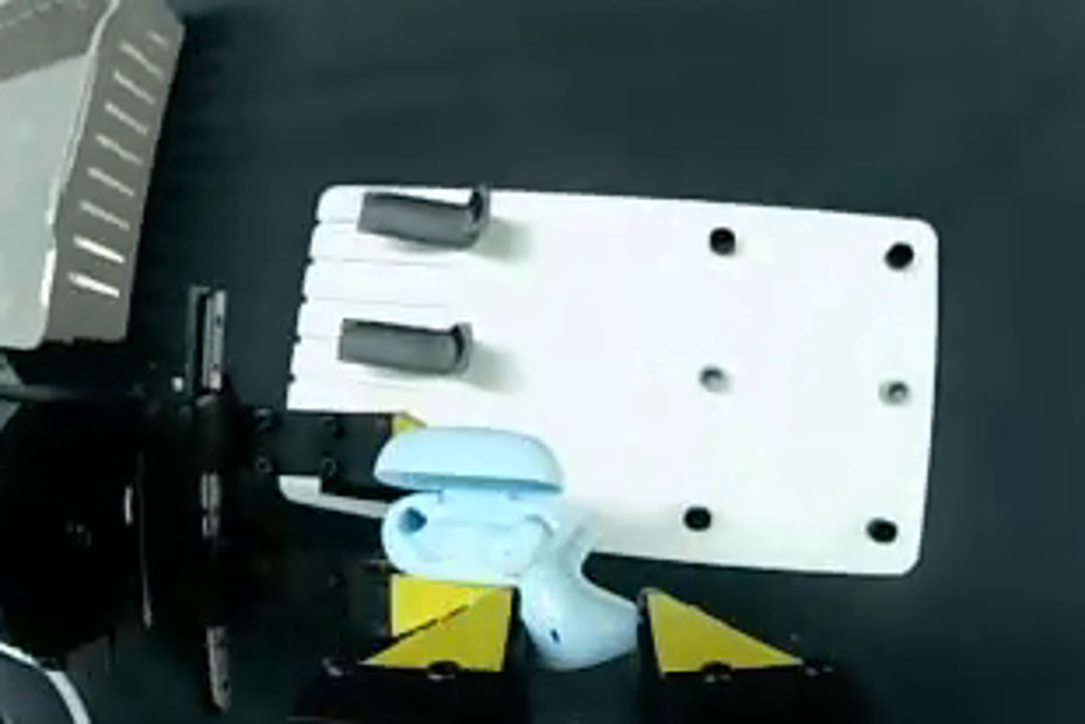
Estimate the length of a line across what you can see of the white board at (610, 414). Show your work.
Actual span ≈ 15.6 cm
Endpoints: (599, 548), (629, 199)
Span in the image = √((629 - 599)² + (548 - 199)²) = 350 px
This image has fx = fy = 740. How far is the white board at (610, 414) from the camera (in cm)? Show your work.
Depth = focal length × actual span / span in the image = 740 × 15.6 / 350 = 33.0 cm
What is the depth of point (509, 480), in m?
0.179
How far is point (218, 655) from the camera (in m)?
0.194
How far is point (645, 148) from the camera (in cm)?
34.5
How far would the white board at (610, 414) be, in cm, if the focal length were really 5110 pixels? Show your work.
Depth = focal length × actual span / span in the image = 5110 × 15.6 / 350 = 227.8 cm
